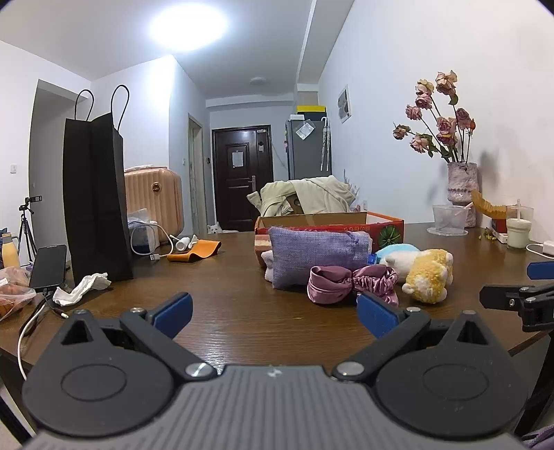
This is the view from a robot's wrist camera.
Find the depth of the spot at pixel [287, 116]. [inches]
187.8 in
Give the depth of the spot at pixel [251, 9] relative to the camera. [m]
1.870 m
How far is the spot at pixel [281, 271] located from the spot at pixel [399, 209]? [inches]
54.7 in
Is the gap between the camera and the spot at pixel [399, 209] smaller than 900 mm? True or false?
false
